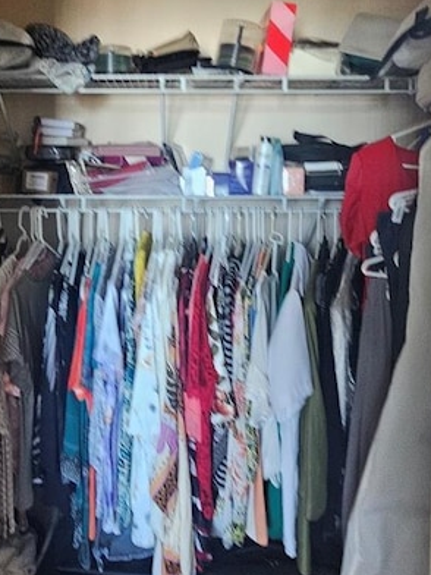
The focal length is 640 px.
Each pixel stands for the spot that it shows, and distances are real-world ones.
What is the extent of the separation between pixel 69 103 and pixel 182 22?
0.49 metres

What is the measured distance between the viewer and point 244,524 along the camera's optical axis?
1.89 meters

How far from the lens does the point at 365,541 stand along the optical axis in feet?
4.13

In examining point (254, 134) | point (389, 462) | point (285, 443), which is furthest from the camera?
point (254, 134)

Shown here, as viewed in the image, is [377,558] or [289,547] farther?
[289,547]

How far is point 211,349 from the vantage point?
181 centimetres

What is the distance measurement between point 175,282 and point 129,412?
14.9 inches

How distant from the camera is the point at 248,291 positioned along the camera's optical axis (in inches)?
73.0

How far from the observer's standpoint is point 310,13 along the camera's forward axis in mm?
2210

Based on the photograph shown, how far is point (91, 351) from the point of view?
1821 mm

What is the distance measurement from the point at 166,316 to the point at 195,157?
580 millimetres

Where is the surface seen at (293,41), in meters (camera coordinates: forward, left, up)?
(2.03, -0.26, 0.80)

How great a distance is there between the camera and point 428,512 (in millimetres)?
1257

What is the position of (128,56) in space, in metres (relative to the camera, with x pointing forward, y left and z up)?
(1.95, 0.28, 0.73)

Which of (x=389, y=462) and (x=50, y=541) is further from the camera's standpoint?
(x=50, y=541)

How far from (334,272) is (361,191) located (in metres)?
0.37

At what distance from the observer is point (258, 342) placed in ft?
5.93

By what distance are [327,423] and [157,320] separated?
0.53 m

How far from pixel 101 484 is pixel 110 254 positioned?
655 millimetres

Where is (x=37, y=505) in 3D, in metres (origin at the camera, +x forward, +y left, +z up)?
(2.18, 0.59, -0.70)

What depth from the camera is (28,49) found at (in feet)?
5.95

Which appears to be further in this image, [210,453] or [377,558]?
[210,453]

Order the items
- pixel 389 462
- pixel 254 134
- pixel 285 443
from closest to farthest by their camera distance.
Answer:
1. pixel 389 462
2. pixel 285 443
3. pixel 254 134
